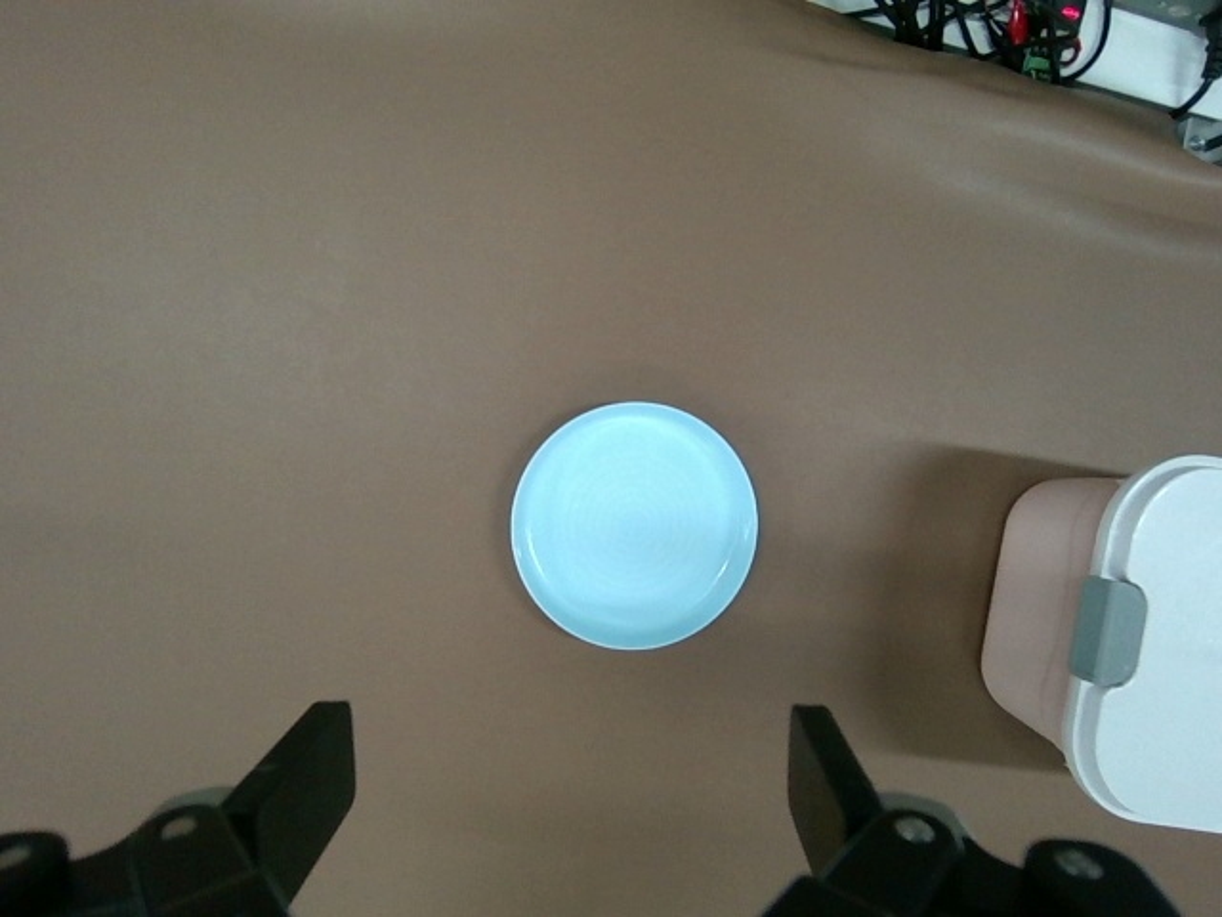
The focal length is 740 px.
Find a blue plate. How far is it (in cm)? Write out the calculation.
Position in the image: (634, 526)
Edges: (634, 402), (634, 650)
Size in pixels = 650 − 402 = 248 px
True size ≈ 18.7 cm
Depth = focal length × true size / size in pixels = 740 × 18.7 / 248 = 55.8 cm
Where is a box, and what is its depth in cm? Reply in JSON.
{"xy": [1146, 650], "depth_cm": 45.7}
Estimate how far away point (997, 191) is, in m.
0.596
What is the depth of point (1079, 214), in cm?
60.6
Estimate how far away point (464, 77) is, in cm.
54.1
